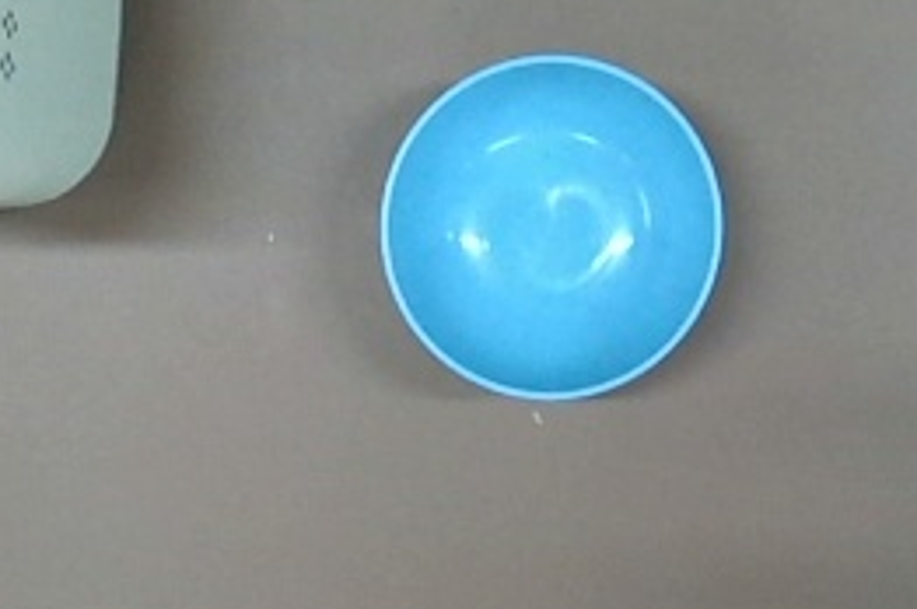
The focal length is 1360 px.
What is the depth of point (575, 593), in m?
0.618
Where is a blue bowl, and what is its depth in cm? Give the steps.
Location: (551, 201)
Edge pixels: (553, 57), (553, 397)
Size in the image = 397 - 57 = 340 px
True size ≈ 14.0 cm
Depth = focal length * true size / size in the image = 1360 * 14.0 / 340 = 56.0 cm
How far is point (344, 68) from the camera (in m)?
0.584
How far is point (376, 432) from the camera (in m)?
0.609
